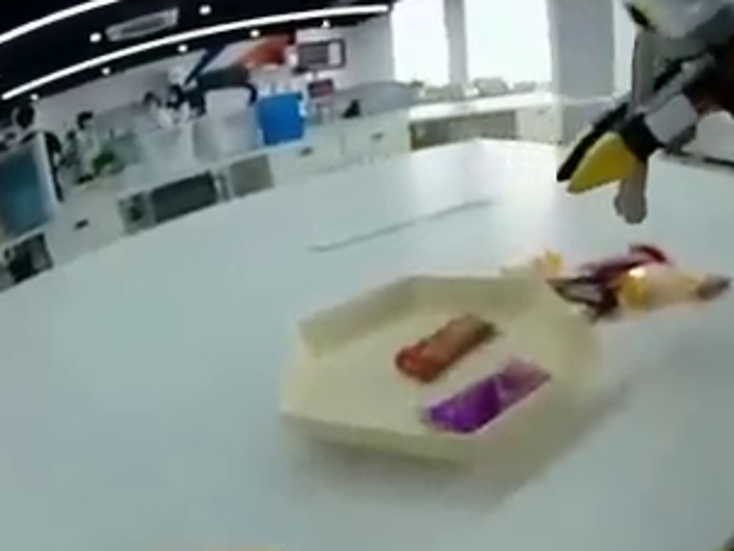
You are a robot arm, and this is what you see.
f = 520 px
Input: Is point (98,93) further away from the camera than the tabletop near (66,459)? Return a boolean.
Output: True
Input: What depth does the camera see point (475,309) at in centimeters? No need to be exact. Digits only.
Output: 40
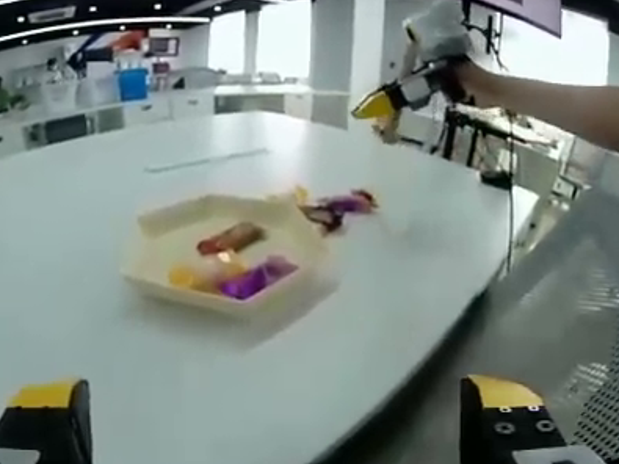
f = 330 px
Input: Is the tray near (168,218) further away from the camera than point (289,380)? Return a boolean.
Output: True
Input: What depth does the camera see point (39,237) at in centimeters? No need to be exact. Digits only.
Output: 34
